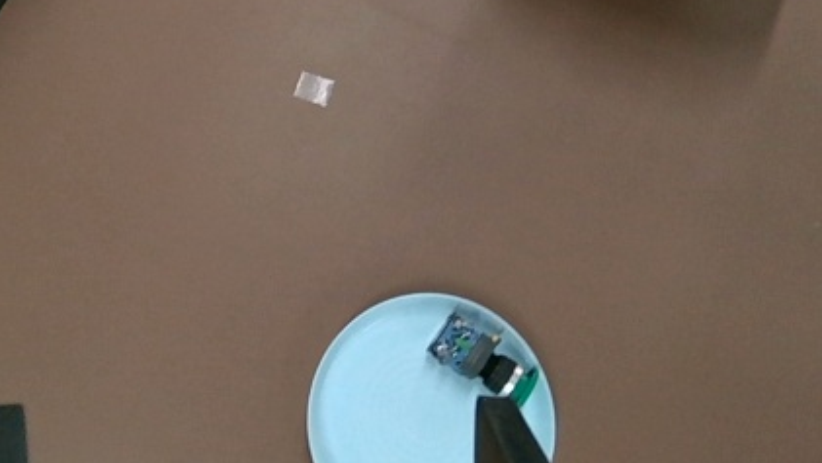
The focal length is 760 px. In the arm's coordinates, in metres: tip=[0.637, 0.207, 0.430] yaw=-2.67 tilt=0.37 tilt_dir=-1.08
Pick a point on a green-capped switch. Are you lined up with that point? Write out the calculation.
Green-capped switch: at (477, 356)
Spot straight below the gripper: (298, 363)
Offset right in the image ≈ 0.132 m
Offset up in the image ≈ 0.003 m
Image right, in the arm's axes = (cos(yaw), sin(yaw)) = (cos(-2.67), sin(-2.67)) = (-0.891, -0.454)
Image up, in the arm's axes = (-sin(yaw), cos(yaw)) = (0.454, -0.891)
Move = offset right · image right + offset up · image up = 0.132 · (-0.891, -0.454) + 0.003 · (0.454, -0.891) = (-0.116, -0.063) m
New position = tip + move = (0.637, 0.207) + (-0.116, -0.063) = (0.521, 0.144) m
Length of the move = √((-0.116)² + (-0.063)²) = 0.132 m
Lined up (within 0.02 m)? 0.132 ≥ 0.02, so no
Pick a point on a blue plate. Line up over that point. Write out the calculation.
Blue plate: at (385, 460)
Spot straight below the gripper: (298, 363)
Offset right in the image ≈ 0.064 m
Offset up in the image ≈ -0.070 m
Image right, in the arm's axes = (cos(yaw), sin(yaw)) = (cos(-2.67), sin(-2.67)) = (-0.891, -0.454)
Image up, in the arm's axes = (-sin(yaw), cos(yaw)) = (0.454, -0.891)
Move = offset right · image right + offset up · image up = 0.064 · (-0.891, -0.454) + (-0.070) · (0.454, -0.891) = (-0.089, 0.033) m
New position = tip + move = (0.637, 0.207) + (-0.089, 0.033) = (0.548, 0.240) m
Length of the move = √((-0.089)² + 0.033²) = 0.095 m
Lined up to begin with (within 0.02 m)? 0.095 ≥ 0.02, so no
